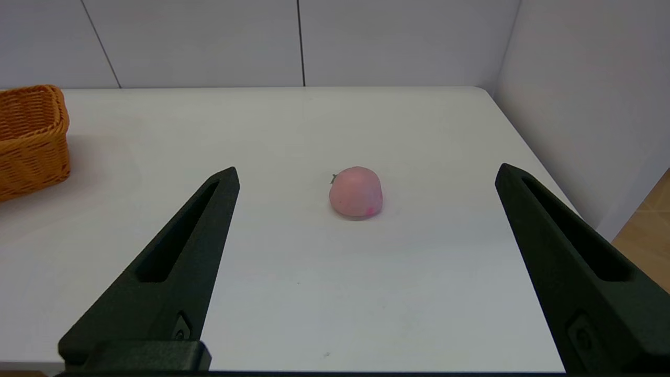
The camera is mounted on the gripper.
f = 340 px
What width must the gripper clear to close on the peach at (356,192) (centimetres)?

About 6.2 cm.

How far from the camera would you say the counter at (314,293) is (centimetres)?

About 32.8 cm.

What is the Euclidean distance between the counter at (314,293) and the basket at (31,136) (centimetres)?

About 40.7 cm.

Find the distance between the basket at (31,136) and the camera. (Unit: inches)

About 16.5 in.

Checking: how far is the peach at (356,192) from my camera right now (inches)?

About 15.0 in.

